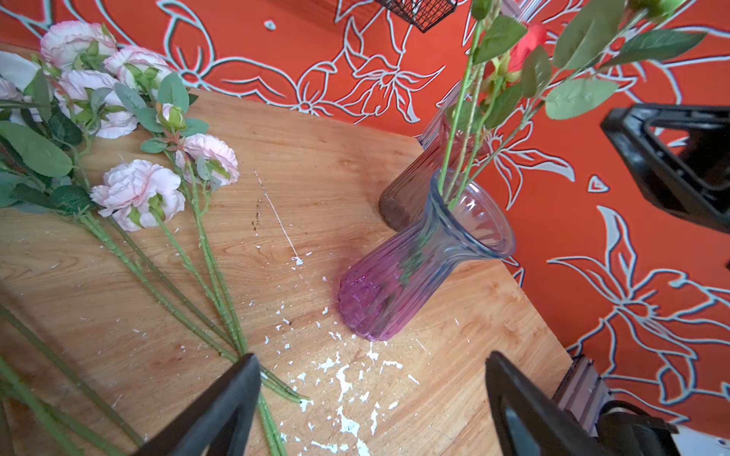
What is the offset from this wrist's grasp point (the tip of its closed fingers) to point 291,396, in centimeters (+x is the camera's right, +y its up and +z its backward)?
(-8.2, -12.5, -17.5)

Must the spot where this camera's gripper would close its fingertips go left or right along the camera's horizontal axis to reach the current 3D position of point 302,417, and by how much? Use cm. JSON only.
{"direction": "left", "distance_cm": 6.9}

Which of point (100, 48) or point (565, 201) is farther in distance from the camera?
point (565, 201)

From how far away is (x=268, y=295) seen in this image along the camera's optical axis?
1.051 feet

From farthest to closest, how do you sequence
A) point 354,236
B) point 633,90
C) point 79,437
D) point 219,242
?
point 633,90
point 354,236
point 219,242
point 79,437

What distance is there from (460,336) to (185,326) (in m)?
0.403

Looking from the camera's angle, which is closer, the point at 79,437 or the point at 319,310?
the point at 79,437

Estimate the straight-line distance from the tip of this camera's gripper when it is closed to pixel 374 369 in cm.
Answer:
27.3

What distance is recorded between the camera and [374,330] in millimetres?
322

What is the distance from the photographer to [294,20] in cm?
48.4

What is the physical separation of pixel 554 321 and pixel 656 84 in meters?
0.537

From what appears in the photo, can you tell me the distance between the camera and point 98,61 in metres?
0.348

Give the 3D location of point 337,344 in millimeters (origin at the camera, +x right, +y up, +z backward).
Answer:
(-41, -149, -329)

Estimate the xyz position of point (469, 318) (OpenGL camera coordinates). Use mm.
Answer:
(192, -175, -489)

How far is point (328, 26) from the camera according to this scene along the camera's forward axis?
1.703ft

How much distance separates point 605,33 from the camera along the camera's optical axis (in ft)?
0.727

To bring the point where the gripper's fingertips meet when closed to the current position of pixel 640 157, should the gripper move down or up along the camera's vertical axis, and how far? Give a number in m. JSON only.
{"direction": "up", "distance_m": 0.095}

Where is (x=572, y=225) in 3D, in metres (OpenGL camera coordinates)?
(0.503, -0.012, -0.632)

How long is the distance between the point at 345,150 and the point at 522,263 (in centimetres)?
57.0

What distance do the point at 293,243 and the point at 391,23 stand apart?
51.1 cm

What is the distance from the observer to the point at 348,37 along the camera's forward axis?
0.553 m

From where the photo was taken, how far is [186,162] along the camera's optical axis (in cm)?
31.8

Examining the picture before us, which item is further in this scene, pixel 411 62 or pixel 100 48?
pixel 411 62

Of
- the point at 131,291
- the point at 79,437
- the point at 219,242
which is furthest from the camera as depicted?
the point at 219,242

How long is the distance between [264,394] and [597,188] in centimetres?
75.5

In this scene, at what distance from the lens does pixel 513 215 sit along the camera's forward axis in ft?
2.417

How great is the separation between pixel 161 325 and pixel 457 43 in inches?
32.77
